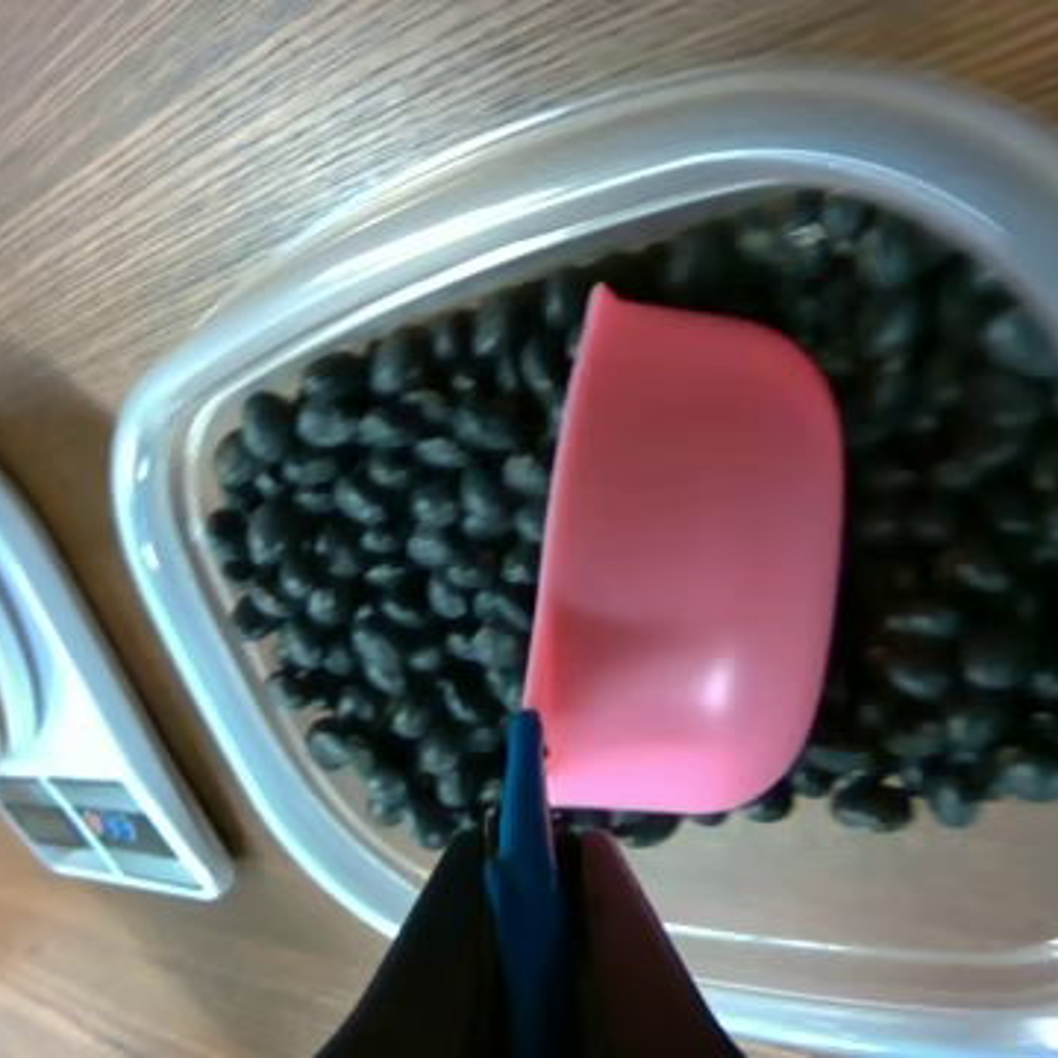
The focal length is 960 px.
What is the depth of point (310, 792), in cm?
18.1
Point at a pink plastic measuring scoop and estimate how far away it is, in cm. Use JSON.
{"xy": [695, 509], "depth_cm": 12.3}
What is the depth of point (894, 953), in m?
0.211
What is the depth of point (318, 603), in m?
0.166
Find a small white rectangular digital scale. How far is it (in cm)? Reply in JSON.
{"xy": [92, 797], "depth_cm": 36.6}
